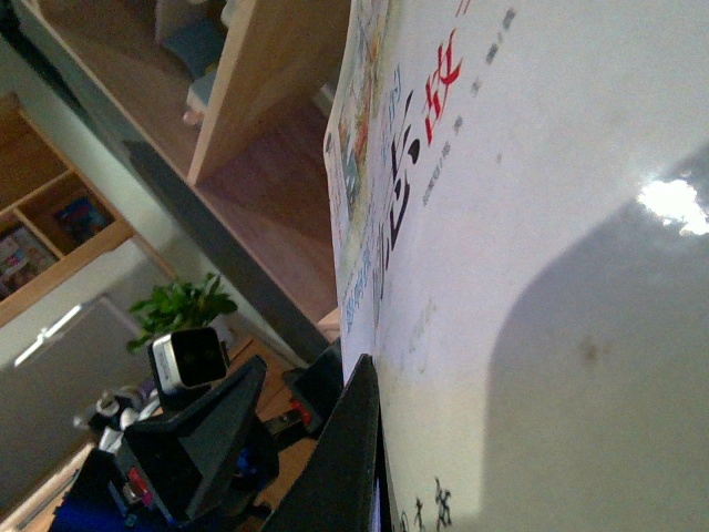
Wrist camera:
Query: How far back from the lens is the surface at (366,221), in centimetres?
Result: 11.8 centimetres
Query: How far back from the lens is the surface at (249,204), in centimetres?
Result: 72.8 centimetres
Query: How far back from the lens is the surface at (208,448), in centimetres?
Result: 19.6 centimetres
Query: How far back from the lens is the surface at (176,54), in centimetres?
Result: 69.1 centimetres
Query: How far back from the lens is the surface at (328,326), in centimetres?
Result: 74.0 centimetres
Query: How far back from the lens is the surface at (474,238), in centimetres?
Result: 6.2 centimetres
